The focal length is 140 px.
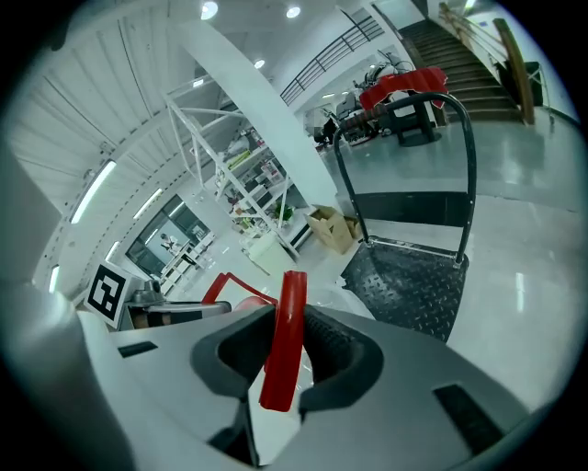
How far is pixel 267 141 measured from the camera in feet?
3.344

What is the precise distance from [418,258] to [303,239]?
116.0cm

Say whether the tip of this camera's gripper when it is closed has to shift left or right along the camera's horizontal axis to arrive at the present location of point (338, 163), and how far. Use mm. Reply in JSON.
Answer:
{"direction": "right", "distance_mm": 213}

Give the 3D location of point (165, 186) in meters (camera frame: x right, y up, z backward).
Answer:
(-4.457, 1.844, -3.765)

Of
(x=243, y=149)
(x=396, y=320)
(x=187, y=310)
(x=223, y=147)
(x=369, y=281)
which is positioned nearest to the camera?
(x=187, y=310)

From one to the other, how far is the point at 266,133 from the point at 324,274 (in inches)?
48.36

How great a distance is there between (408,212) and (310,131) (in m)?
5.977

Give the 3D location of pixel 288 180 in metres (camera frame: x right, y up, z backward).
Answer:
(-0.036, 0.537, -1.245)

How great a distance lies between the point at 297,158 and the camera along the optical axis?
1.050 m

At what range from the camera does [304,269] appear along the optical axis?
4.070ft

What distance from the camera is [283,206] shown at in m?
1.254

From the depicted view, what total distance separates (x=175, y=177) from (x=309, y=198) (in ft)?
17.724

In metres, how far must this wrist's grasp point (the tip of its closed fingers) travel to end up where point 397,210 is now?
0.607

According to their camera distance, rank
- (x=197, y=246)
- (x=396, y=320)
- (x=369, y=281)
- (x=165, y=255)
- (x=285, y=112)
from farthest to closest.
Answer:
1. (x=197, y=246)
2. (x=165, y=255)
3. (x=285, y=112)
4. (x=369, y=281)
5. (x=396, y=320)

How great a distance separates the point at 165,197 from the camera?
13.386ft

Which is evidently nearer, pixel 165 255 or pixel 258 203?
pixel 258 203

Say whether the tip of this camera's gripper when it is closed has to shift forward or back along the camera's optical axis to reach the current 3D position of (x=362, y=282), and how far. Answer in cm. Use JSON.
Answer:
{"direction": "forward", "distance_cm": 55.4}

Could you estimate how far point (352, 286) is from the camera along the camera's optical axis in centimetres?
68.3

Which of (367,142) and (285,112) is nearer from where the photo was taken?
(285,112)

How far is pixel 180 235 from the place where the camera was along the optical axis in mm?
4762

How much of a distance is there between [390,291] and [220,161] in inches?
52.70

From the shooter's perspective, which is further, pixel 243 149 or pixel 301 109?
pixel 301 109

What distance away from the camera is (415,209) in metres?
0.419

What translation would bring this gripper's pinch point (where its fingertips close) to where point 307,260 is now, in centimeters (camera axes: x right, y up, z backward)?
(15.3, -16.0, -119.8)

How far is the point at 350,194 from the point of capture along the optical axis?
0.625m

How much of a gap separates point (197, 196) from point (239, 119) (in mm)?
4789

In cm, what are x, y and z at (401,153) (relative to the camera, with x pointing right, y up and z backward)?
(119.3, 93.1, -115.3)
